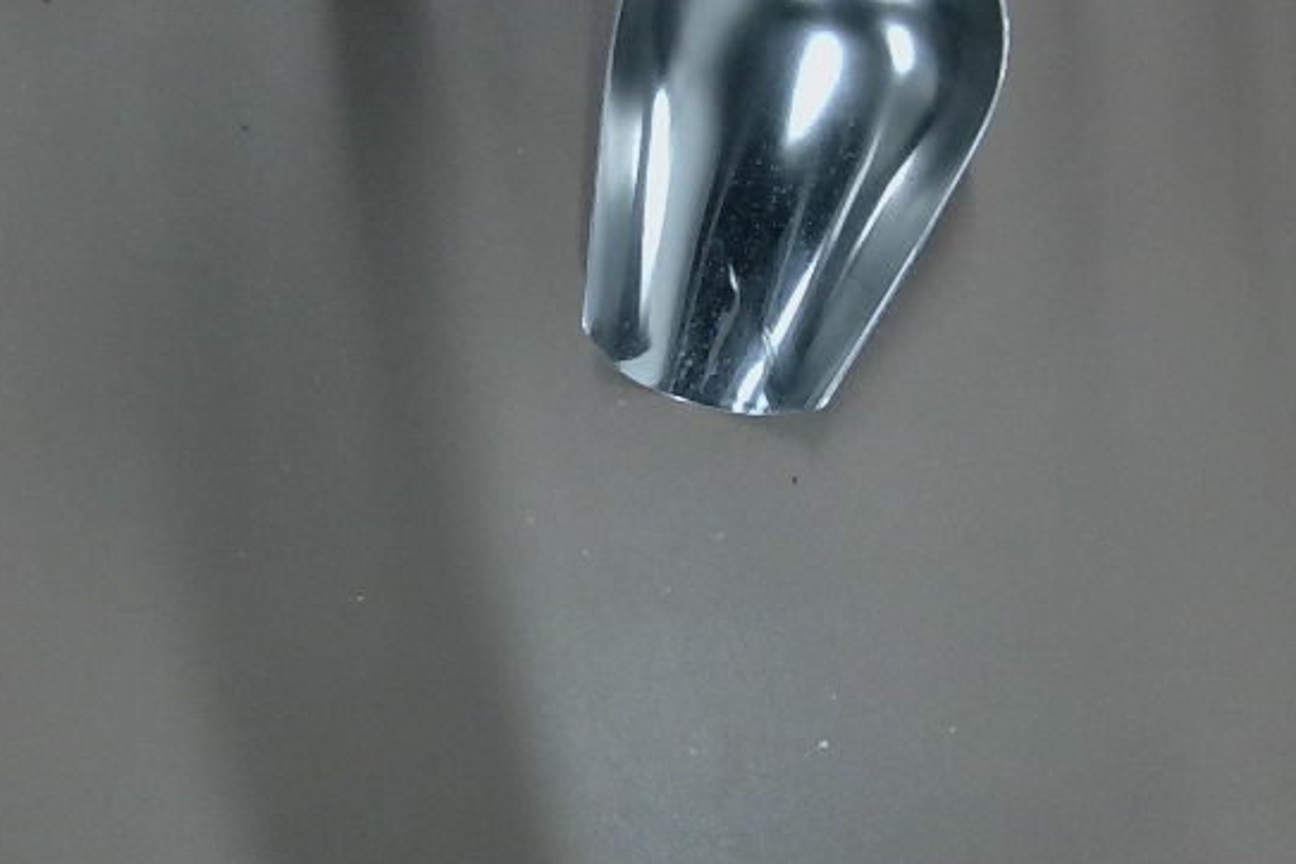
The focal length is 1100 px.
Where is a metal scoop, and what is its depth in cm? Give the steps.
Location: (793, 139)
Edge pixels: (609, 57), (984, 128)
Size in pixels = sqrt((984 - 609)^2 + (128 - 57)^2) = 382 px
True size ≈ 10.0 cm
Depth = focal length * true size / size in pixels = 1100 * 10.0 / 382 = 28.8 cm
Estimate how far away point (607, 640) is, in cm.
32.4
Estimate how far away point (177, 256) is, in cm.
31.3
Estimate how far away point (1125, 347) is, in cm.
32.1
